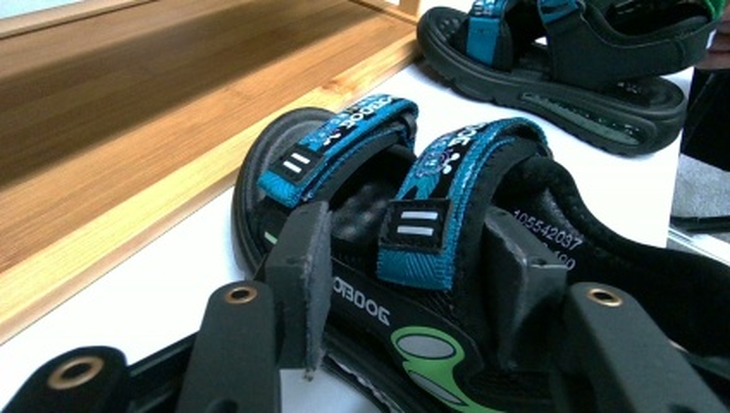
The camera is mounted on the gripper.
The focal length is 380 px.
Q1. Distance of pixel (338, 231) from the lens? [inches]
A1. About 4.9 inches

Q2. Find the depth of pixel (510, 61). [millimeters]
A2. About 263 millimeters

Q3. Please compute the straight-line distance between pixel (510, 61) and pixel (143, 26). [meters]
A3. About 0.272 meters

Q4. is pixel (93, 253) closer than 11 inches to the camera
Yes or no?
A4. Yes

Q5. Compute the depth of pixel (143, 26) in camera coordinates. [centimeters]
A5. About 27.9 centimeters

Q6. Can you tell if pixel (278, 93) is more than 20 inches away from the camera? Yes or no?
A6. No

